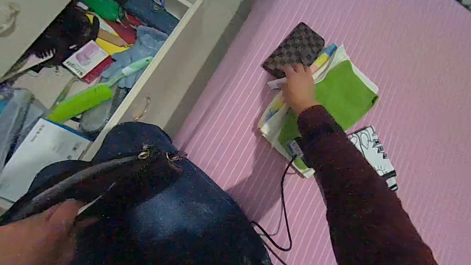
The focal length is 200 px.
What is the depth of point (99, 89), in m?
0.674
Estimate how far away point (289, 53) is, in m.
0.540
